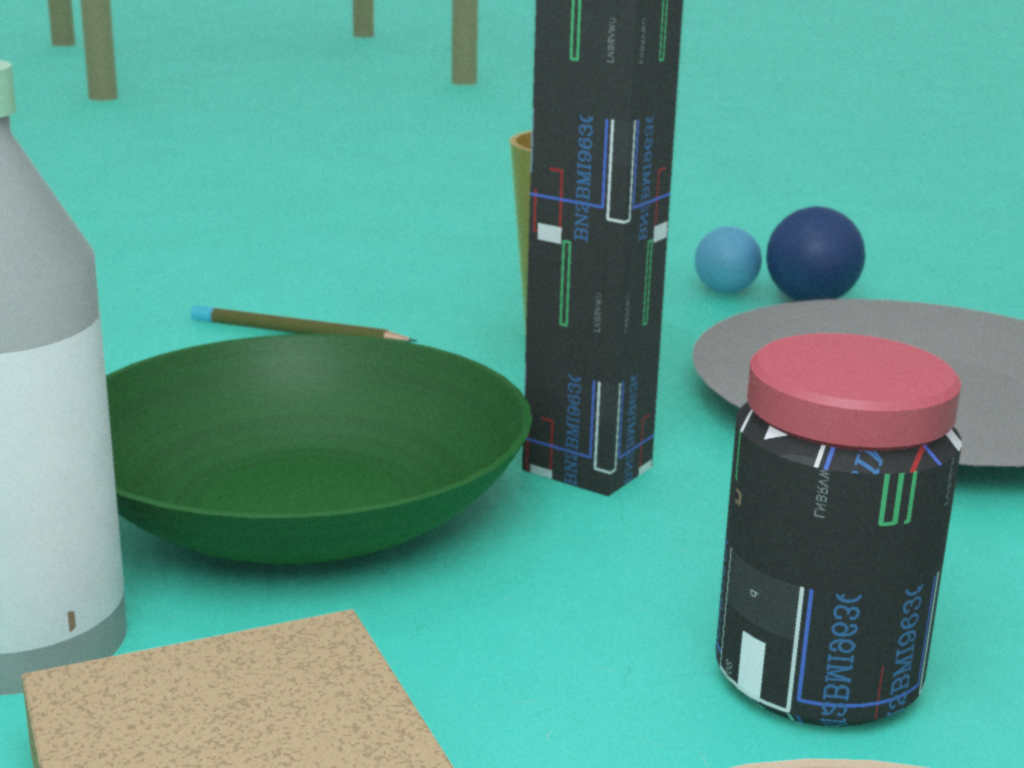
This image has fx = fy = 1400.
Question: Note to self: check how much farther the bowl seen at (307,443) is from the camera than the jar seen at (837,526). Use cm.
Answer: My estimate is 20.3 cm.

Question: Which object lies further away from the lens, the ball seen at (815,254) or the spot at pixel (786,763)?
Answer: The ball seen at (815,254) is more distant.

Question: What's the range from the camera to the spot at pixel (551,307)? Use cm.
Answer: I'd estimate 56.1 cm.

Question: what is distance between the bowl seen at (307,443) and the ball seen at (815,254)
Use cm.
Answer: 33.3 cm

Question: What's the range from the camera to the spot at pixel (898,577)? Use cm.
Answer: It's roughly 40.5 cm from the lens.

